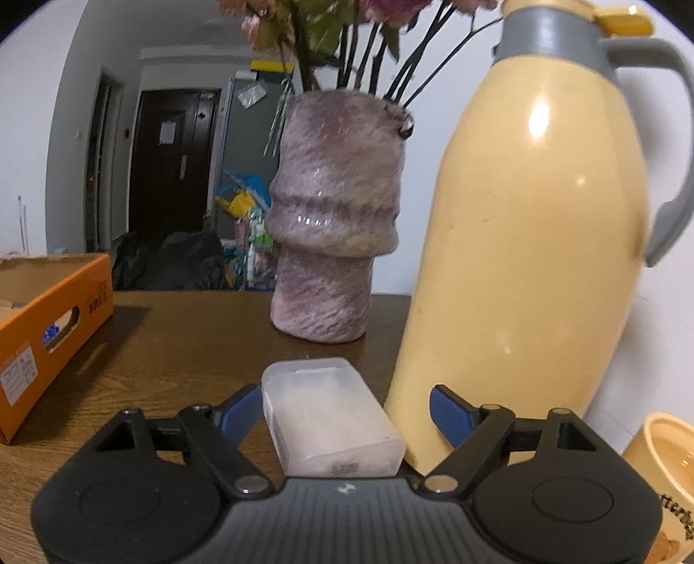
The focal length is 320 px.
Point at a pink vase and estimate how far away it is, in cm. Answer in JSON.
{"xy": [336, 185], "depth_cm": 25.3}
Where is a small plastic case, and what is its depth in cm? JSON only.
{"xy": [328, 425], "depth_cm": 16.3}
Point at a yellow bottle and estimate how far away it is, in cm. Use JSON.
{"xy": [538, 243], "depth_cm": 11.9}
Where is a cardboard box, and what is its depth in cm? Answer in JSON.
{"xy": [78, 308], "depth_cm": 22.0}
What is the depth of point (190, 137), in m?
3.506
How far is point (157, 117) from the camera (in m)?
3.182
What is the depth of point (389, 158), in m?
0.260
